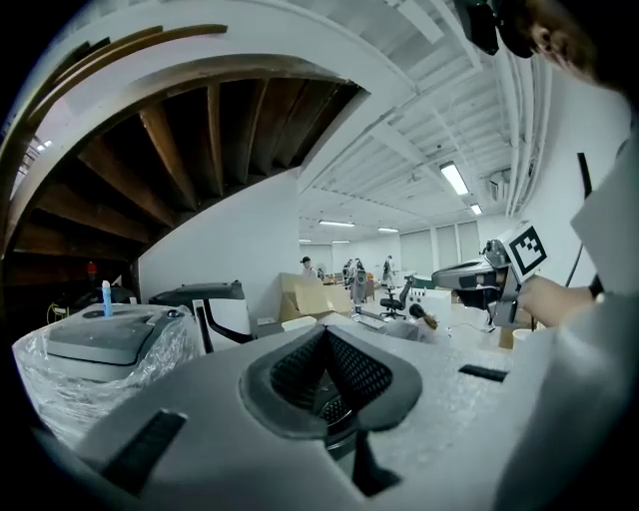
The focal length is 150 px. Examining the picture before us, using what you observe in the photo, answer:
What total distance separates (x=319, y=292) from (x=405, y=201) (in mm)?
3240

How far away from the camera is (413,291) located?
3.29 metres

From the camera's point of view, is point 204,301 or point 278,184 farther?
point 278,184

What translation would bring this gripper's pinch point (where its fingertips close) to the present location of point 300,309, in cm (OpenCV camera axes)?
(-16.7, 34.9, 92.3)

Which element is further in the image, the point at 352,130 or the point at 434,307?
the point at 434,307

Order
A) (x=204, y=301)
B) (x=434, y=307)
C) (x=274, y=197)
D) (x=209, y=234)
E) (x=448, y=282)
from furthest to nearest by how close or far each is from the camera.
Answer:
(x=434, y=307) → (x=274, y=197) → (x=209, y=234) → (x=204, y=301) → (x=448, y=282)

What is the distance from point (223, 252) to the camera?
134.1 cm

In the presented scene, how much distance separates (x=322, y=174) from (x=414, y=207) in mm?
3033

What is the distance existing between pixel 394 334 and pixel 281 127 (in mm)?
1884

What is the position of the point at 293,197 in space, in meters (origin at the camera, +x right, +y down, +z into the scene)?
(-0.365, -0.709, 1.799)

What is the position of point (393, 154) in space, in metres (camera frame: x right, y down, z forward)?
(0.940, -1.311, 1.661)

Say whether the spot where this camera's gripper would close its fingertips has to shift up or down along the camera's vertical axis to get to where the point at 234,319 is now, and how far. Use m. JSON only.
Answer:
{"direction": "down", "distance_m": 0.420}

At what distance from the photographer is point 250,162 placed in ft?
4.04

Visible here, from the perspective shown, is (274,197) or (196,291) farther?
(274,197)

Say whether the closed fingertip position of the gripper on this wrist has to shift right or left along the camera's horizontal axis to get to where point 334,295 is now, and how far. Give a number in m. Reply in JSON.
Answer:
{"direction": "right", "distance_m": 0.105}

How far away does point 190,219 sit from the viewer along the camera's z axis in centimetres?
115.0

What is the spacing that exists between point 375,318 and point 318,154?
1893 mm

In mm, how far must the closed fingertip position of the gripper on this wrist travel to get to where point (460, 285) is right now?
227

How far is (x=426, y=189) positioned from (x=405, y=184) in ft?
1.88

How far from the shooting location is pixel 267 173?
1.46 meters

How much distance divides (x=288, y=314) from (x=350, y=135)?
1706 millimetres

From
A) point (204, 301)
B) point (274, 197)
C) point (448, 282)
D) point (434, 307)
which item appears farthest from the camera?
point (434, 307)

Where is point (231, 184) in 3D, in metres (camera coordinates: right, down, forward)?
(-0.924, -0.708, 1.315)

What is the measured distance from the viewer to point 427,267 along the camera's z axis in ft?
16.73

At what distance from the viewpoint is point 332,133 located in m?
1.13

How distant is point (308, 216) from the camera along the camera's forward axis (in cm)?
413.4

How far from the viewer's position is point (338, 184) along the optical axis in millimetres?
2493
